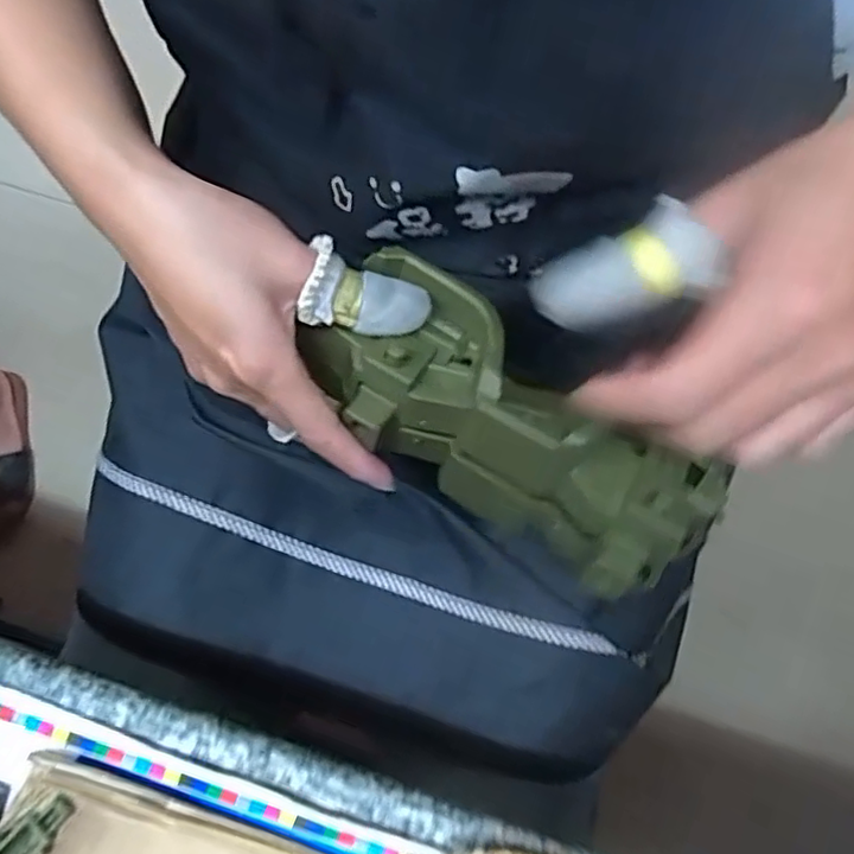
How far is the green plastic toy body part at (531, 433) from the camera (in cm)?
29.6
